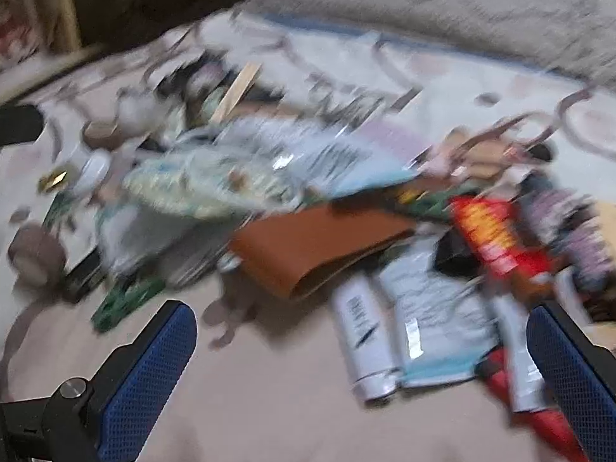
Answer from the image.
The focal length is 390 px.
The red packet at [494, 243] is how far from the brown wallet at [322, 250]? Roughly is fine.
10 cm

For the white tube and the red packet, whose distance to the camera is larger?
the red packet

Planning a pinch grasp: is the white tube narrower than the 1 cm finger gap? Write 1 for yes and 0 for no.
0

